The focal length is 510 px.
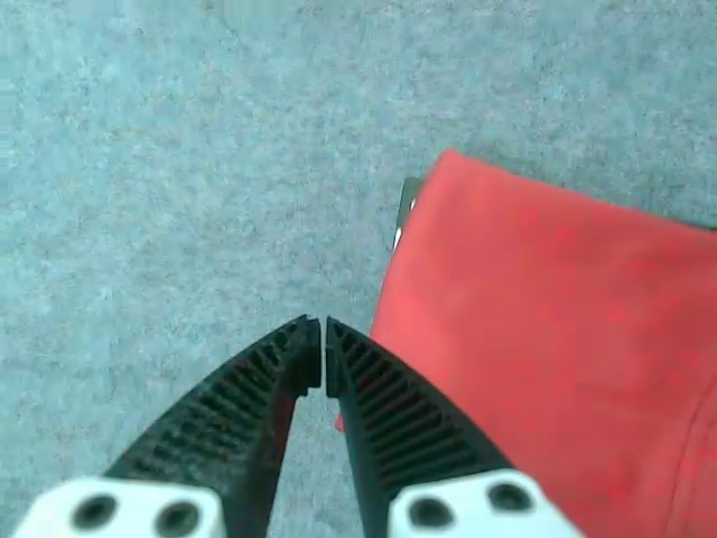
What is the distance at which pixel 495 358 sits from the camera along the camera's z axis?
23.1cm

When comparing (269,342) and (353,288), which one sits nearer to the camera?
(269,342)

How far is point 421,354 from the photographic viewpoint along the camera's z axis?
0.764 ft

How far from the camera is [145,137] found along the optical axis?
0.31 meters

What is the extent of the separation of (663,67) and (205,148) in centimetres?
27.8

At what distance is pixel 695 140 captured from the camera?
29.8cm

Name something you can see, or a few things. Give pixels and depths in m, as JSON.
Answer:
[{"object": "red shirt", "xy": [549, 337], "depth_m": 0.232}]

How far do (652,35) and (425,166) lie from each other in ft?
0.52

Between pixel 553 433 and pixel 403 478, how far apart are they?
166mm

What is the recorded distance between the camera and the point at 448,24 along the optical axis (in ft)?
1.02

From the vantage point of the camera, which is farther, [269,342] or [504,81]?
[504,81]

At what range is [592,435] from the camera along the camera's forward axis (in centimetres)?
22.3

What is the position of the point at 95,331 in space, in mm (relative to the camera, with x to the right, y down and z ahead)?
(-149, 39, 296)

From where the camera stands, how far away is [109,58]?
1.041 ft

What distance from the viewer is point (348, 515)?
0.28 m

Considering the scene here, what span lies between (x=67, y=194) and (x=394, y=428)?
0.29 m

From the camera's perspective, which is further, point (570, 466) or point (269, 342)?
point (570, 466)

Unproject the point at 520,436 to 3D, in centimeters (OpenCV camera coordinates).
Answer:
(7.3, 7.6, 22.4)
